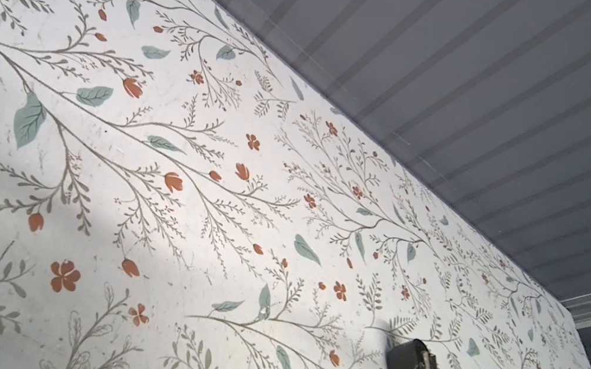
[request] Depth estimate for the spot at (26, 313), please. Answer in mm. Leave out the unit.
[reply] 158
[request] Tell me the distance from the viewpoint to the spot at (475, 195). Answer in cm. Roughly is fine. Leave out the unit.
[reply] 70
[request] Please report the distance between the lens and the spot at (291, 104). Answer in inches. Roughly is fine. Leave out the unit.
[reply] 18
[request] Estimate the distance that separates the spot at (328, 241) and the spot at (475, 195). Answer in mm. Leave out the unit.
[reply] 394
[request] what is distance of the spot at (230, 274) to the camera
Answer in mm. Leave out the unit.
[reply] 268
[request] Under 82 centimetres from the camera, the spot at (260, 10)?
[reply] Yes
